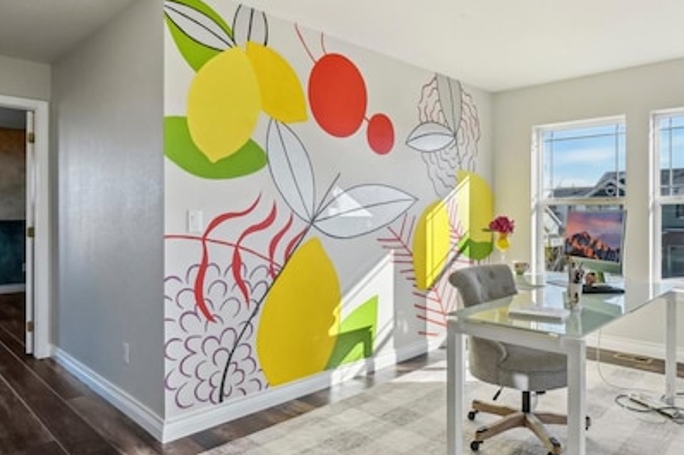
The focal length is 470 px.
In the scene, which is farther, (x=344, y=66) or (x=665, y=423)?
(x=344, y=66)

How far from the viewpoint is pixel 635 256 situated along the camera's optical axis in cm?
375

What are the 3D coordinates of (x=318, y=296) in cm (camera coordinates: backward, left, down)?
(-343, 13, 48)

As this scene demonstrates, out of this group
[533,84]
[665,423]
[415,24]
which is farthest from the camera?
[533,84]

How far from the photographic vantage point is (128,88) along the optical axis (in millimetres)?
3191

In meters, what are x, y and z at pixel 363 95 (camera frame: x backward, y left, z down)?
(-3.68, -0.19, -1.04)

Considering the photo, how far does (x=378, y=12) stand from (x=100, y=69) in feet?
6.53

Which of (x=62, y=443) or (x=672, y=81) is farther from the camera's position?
(x=672, y=81)

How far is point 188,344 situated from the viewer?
288 centimetres

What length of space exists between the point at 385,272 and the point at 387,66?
1.71 m

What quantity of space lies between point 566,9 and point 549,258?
243 centimetres

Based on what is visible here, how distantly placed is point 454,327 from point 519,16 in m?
2.12

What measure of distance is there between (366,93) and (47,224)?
2.99 metres

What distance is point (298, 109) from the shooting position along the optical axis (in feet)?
10.8

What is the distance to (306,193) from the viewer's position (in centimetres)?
335

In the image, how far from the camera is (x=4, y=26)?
365cm

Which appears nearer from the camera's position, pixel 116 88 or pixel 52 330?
pixel 116 88

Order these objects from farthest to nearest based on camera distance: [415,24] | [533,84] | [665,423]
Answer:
[533,84], [415,24], [665,423]

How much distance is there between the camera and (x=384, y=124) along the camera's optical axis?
12.5 ft

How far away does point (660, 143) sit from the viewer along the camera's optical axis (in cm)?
364

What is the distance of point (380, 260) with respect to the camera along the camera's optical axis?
3827 millimetres

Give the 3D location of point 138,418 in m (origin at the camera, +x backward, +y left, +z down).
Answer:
(-3.08, 1.16, 1.12)

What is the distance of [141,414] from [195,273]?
904mm
